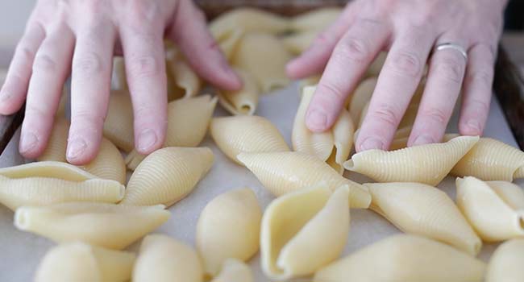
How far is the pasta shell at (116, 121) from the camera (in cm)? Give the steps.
Endpoints: (118, 90), (119, 149)
Real size: about 3.3 cm
Apparent size = sqrt((119 - 118)^2 + (149 - 90)^2) = 59 px
Focal length: about 790 px
Distance = focal length * real size / apparent size = 790 * 3.3 / 59 = 44.2 cm
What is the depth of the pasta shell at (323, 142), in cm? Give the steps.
Endpoints: (294, 116), (352, 146)
Real size: about 3.5 cm
Apparent size = sqrt((352 - 294)^2 + (146 - 116)^2) = 65 px
Distance = focal length * real size / apparent size = 790 * 3.5 / 65 = 42.5 cm
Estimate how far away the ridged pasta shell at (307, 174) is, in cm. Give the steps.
Endpoints: (237, 155), (370, 204)
Real size: about 6.9 cm
Apparent size = sqrt((370 - 237)^2 + (204 - 155)^2) = 142 px
Distance = focal length * real size / apparent size = 790 * 6.9 / 142 = 38.4 cm
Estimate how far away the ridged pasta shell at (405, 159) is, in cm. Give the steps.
Endpoints: (344, 164), (476, 143)
Real size: about 6.6 cm
Apparent size = sqrt((476 - 344)^2 + (164 - 143)^2) = 134 px
Distance = focal length * real size / apparent size = 790 * 6.6 / 134 = 38.9 cm
